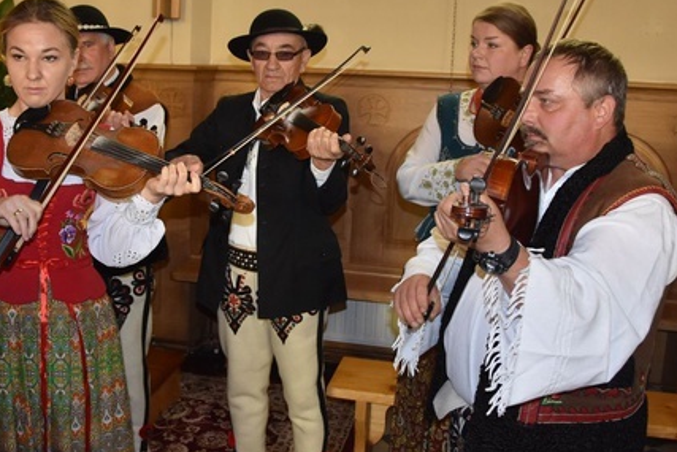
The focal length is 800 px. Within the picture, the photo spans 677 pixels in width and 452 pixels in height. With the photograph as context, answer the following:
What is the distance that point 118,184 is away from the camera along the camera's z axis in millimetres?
1800

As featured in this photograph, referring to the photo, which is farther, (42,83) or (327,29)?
(327,29)

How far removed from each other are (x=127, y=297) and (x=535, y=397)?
1.64 meters

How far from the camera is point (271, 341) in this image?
2569 millimetres

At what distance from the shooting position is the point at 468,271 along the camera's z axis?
1.76 m

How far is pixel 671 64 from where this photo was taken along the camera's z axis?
13.0ft

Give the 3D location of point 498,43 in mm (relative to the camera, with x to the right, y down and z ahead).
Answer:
(464, -531, 2355)

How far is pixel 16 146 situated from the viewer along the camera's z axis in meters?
1.70

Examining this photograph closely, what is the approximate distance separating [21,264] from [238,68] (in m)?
2.51

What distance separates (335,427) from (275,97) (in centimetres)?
162

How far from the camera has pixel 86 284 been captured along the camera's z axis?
1811 mm

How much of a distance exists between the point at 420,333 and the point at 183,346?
8.56 ft

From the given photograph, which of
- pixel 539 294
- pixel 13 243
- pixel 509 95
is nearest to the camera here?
pixel 539 294

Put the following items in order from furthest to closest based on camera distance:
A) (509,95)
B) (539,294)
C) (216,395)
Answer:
(216,395) → (509,95) → (539,294)

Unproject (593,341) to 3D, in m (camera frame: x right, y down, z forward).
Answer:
(0.42, 0.19, 1.38)

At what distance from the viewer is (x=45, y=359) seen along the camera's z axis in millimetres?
1732

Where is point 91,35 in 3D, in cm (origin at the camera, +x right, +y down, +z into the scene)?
(-85, -65, 267)

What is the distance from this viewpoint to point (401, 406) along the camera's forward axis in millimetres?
2239

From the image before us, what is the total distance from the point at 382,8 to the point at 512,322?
3.01 metres

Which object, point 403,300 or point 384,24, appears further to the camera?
point 384,24

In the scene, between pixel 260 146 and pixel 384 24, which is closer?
pixel 260 146

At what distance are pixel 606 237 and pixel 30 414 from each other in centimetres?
124

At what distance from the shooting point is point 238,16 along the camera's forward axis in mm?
4236
